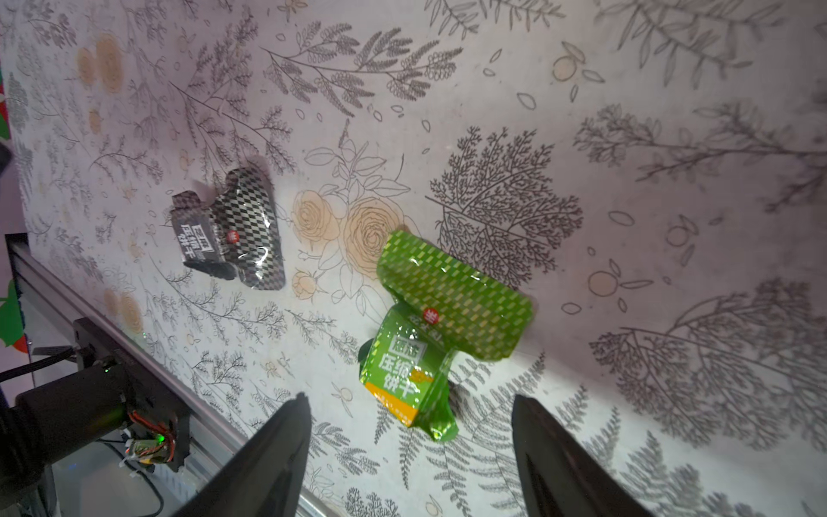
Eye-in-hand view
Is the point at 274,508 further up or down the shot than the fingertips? Down.
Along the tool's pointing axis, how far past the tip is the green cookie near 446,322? ~3.6 centimeters.
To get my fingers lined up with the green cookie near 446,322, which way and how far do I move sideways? Right 1.6 centimeters.
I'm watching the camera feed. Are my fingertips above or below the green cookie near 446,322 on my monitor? Below.
